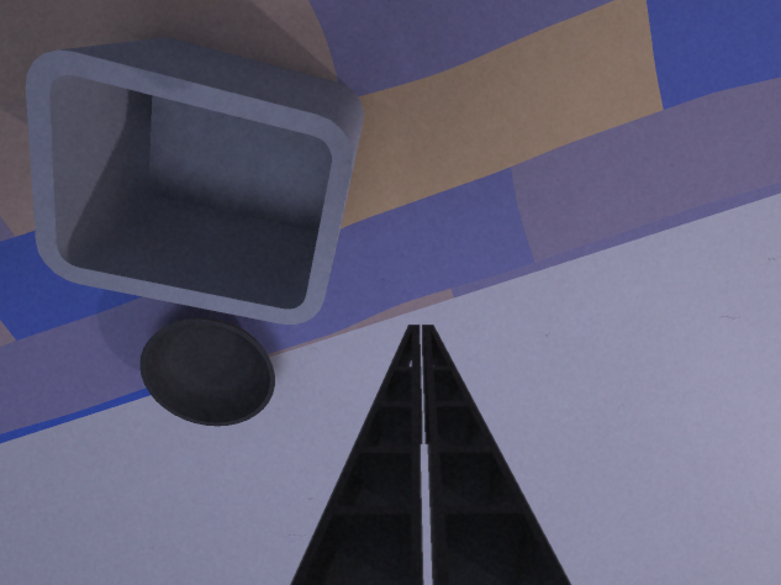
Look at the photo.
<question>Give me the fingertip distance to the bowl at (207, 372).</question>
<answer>around 22.1 cm</answer>
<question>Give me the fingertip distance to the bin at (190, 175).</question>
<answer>around 18.2 cm</answer>
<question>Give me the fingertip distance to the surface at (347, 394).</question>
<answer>around 20.5 cm</answer>
